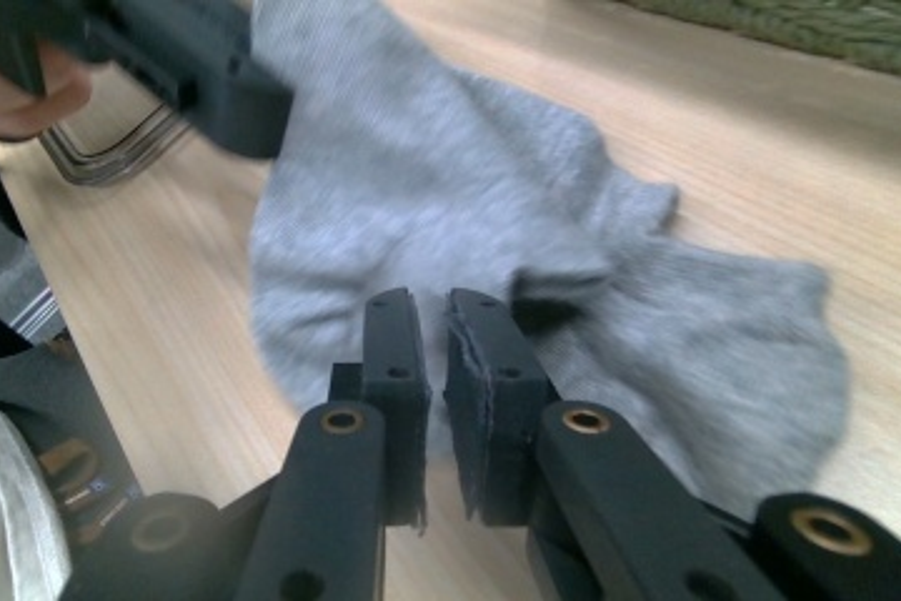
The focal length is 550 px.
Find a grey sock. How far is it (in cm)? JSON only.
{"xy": [446, 184], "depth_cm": 11.9}
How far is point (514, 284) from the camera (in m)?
0.099
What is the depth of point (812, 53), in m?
0.134
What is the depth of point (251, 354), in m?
0.155
